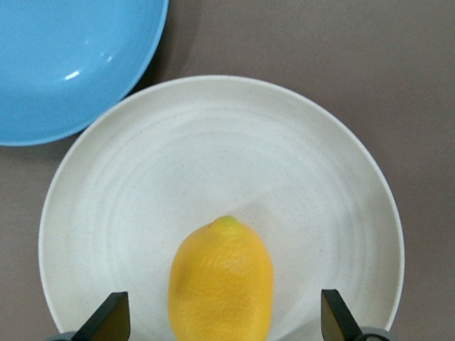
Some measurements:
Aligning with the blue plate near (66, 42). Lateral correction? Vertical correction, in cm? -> Left 10.4 centimeters, up 14.0 centimeters.
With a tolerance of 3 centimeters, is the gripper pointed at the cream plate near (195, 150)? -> No.
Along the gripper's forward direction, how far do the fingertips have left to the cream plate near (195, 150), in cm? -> 5.3 centimeters.
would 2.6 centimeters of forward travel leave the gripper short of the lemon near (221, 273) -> No.
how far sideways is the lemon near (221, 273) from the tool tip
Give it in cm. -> Left 0.3 centimeters.
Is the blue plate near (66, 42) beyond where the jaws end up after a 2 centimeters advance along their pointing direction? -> Yes.
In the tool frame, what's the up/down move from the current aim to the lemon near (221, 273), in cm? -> Up 0.6 centimeters.
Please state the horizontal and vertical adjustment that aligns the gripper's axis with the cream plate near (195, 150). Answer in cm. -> Left 2.1 centimeters, up 7.1 centimeters.
